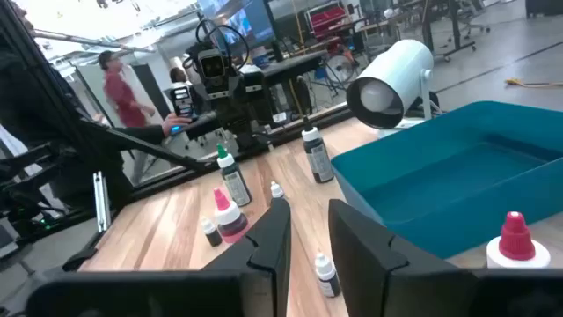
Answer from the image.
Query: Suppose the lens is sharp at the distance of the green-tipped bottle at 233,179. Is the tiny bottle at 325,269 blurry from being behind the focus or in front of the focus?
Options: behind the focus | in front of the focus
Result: in front of the focus
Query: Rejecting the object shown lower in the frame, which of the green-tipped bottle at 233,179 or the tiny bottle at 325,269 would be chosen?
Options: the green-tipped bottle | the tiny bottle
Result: the green-tipped bottle
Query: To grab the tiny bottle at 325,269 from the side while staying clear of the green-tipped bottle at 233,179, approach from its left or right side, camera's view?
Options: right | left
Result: right
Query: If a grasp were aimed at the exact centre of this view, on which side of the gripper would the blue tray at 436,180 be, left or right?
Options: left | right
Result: right
